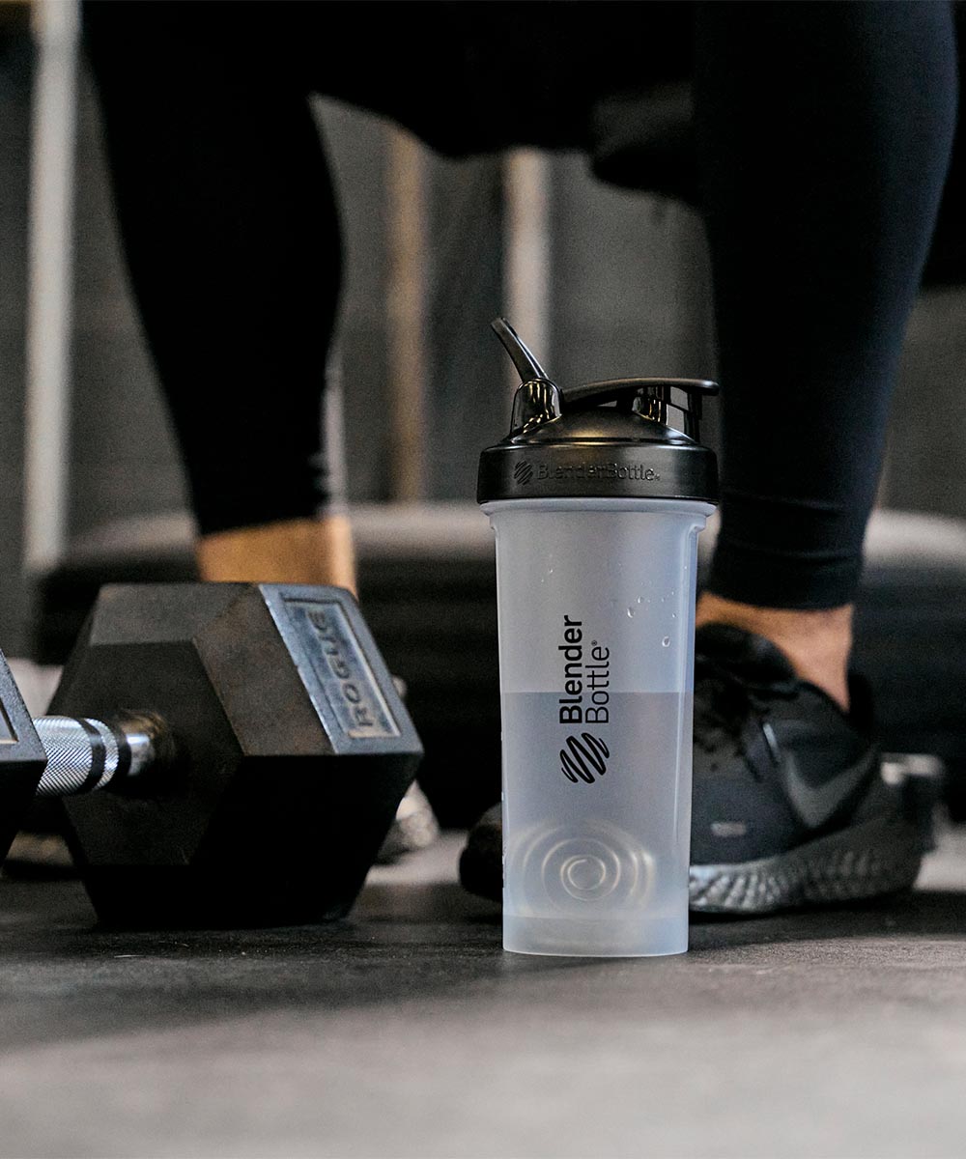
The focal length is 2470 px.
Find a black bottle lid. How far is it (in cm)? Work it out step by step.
Location: (597, 438)
Opposite edges: (489, 447), (713, 452)
Apparent span = √((713 − 489)² + (452 − 447)²) = 224 px
True span ≈ 8.6 cm
Distance = focal length × true span / apparent span = 2470 × 8.6 / 224 = 94.8 cm
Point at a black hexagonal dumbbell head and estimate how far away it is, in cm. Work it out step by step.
Location: (239, 754)
Opposite edges: (225, 925), (249, 584)
Apparent span = √((249 − 225)² + (925 − 584)²) = 342 px
True span ≈ 14.6 cm
Distance = focal length × true span / apparent span = 2470 × 14.6 / 342 = 105.4 cm
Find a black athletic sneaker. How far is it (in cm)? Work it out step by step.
Location: (773, 792)
Opposite edges: (476, 823), (901, 788)
Apparent span = √((901 − 476)² + (823 − 788)²) = 426 px
True span ≈ 19.6 cm
Distance = focal length × true span / apparent span = 2470 × 19.6 / 426 = 113.6 cm
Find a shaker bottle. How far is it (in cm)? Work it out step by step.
Location: (599, 657)
Opposite edges: (599, 383), (599, 954)
Apparent span = 954 − 383 = 571 px
True span ≈ 21.9 cm
Distance = focal length × true span / apparent span = 2470 × 21.9 / 571 = 94.7 cm
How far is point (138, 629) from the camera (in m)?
1.076
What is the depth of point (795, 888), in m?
1.119
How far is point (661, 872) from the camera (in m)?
0.953
